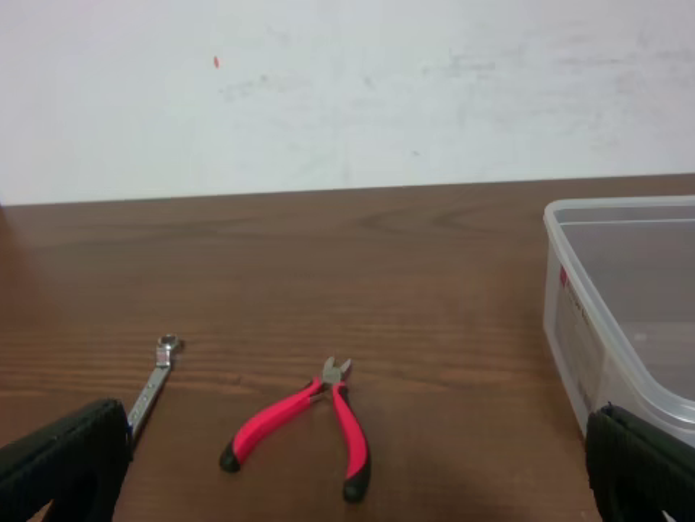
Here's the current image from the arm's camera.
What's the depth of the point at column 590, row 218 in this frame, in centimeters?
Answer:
30.5 centimeters.
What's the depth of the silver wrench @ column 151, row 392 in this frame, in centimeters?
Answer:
32.8 centimeters.
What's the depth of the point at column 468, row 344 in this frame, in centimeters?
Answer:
34.9 centimeters.
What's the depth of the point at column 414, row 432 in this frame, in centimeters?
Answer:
28.7 centimeters.
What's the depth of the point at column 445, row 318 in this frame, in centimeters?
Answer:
37.8 centimeters.
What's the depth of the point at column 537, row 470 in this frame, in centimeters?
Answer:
25.7 centimeters.
